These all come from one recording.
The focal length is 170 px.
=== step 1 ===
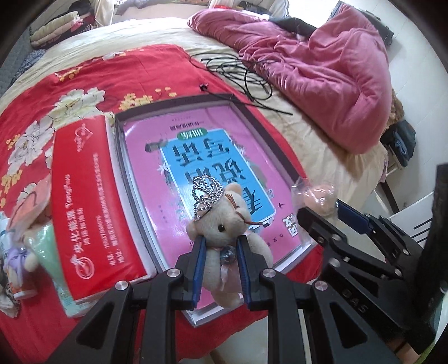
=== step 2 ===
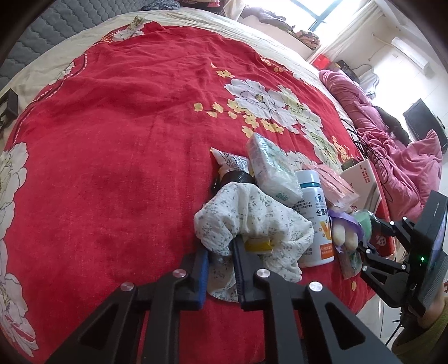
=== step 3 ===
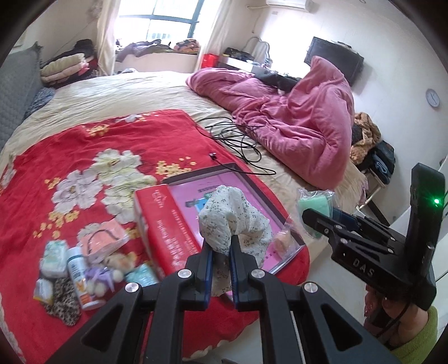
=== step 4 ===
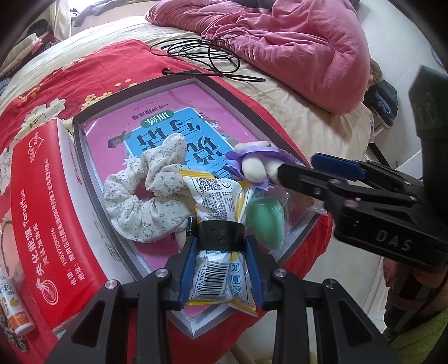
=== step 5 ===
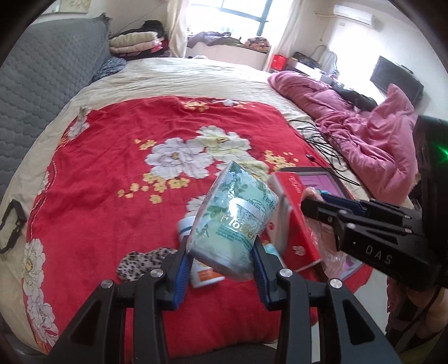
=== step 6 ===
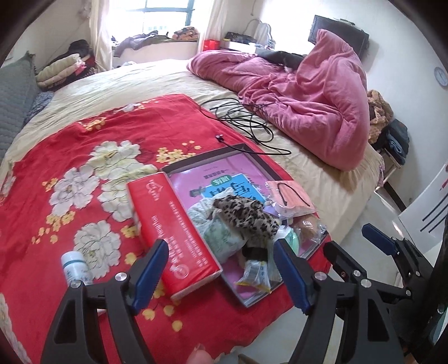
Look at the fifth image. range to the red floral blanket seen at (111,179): 32.0cm
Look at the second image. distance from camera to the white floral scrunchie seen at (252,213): 11.6cm
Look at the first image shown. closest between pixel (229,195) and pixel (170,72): pixel (229,195)
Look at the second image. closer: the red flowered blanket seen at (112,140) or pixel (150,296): pixel (150,296)
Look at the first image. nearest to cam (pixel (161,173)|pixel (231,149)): pixel (161,173)
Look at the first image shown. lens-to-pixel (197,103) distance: 28.1cm
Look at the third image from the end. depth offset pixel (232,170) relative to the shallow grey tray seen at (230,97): -9.3cm
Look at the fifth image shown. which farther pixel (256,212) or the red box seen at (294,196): the red box seen at (294,196)
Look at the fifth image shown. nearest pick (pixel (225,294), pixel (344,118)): pixel (225,294)
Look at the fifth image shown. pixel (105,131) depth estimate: 40.8cm
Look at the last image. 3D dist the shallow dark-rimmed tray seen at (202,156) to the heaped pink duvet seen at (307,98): 48.9cm
